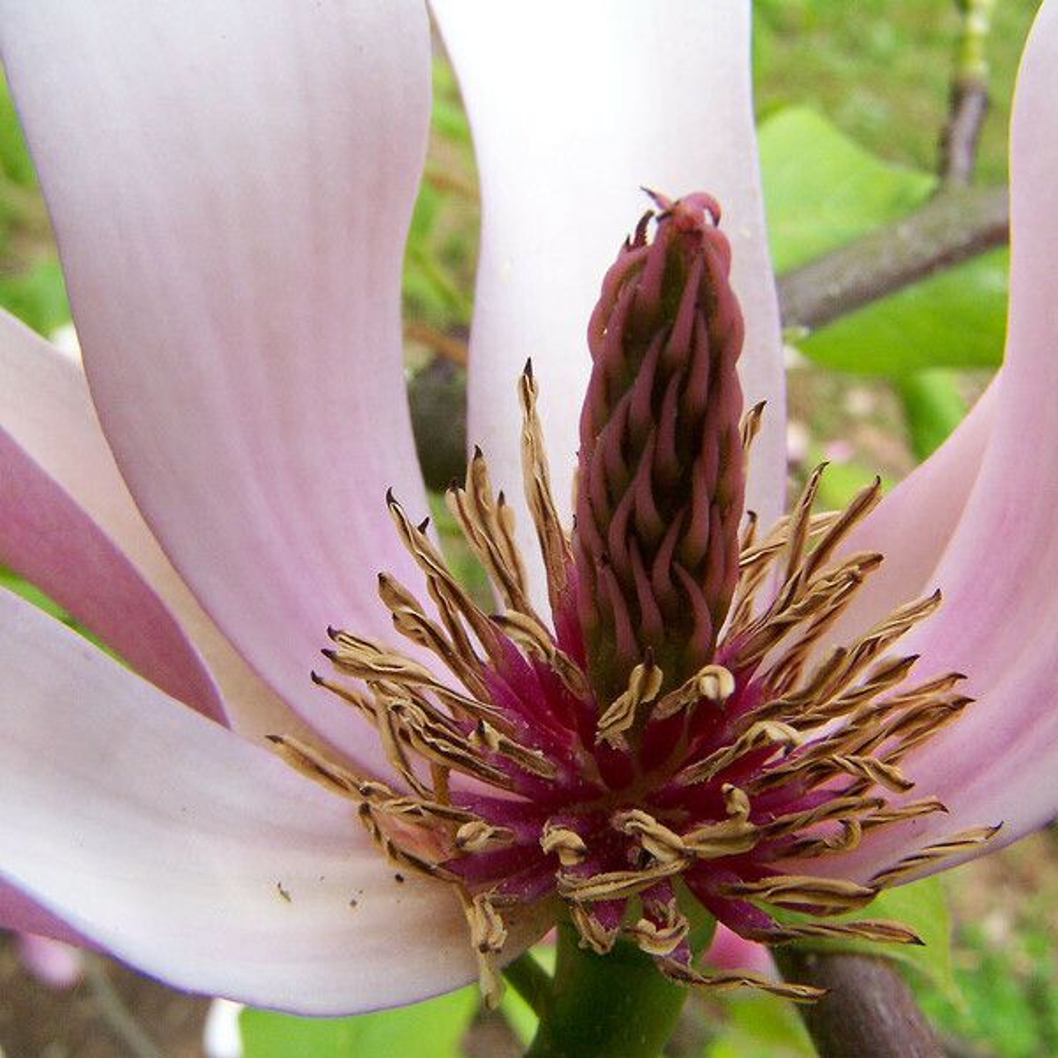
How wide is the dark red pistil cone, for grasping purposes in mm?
8mm
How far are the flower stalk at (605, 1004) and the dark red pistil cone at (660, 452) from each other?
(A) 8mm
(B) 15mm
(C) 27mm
C
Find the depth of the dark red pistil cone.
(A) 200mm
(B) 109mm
B
